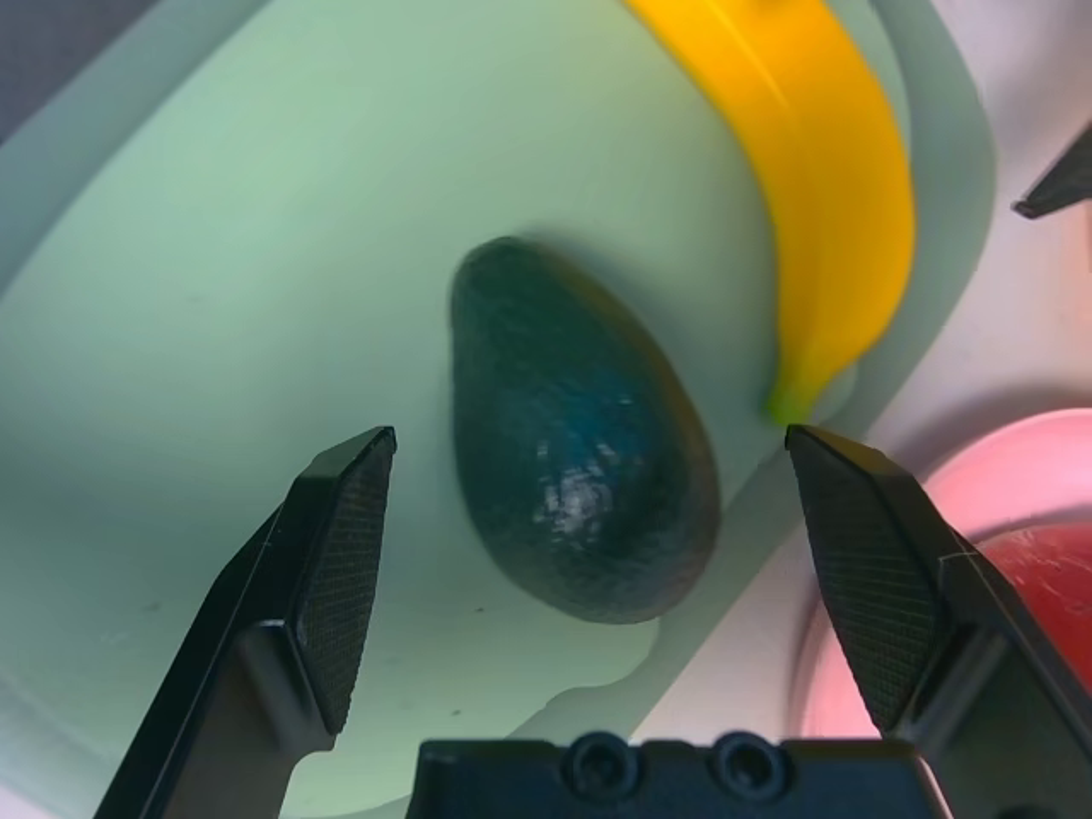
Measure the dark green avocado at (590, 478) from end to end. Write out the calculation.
Real span ≈ 9.5 cm
Opposite edges: (475, 249), (659, 615)
Apparent span = √((659 - 475)² + (615 - 249)²) = 410 px
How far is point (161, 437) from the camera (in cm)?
16.1
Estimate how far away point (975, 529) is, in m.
0.199
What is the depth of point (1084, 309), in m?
0.212
